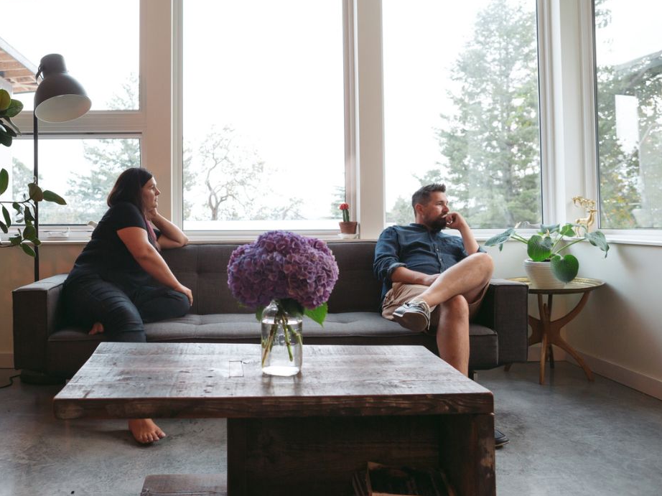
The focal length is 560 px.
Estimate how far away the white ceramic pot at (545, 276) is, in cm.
312.1
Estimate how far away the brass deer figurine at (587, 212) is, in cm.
337.7
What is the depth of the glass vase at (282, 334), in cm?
156.9
